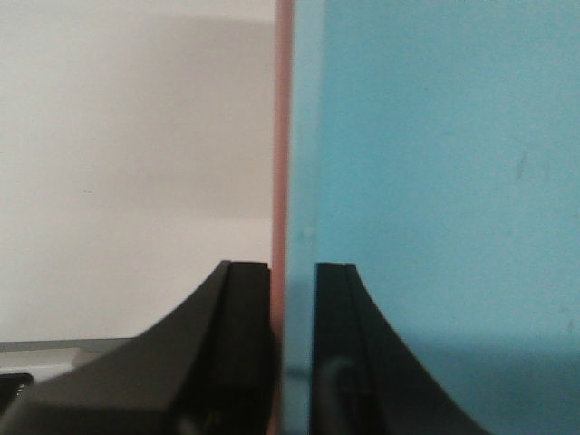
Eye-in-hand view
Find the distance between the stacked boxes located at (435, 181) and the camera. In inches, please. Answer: Around 7.0 in
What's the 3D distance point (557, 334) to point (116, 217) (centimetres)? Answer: Around 27.5 cm
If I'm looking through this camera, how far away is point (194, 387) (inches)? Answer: Around 2.6 in
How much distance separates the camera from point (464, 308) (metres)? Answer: Around 0.184 m
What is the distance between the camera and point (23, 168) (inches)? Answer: Around 12.5 in
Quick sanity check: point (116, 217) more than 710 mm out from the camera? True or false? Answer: False
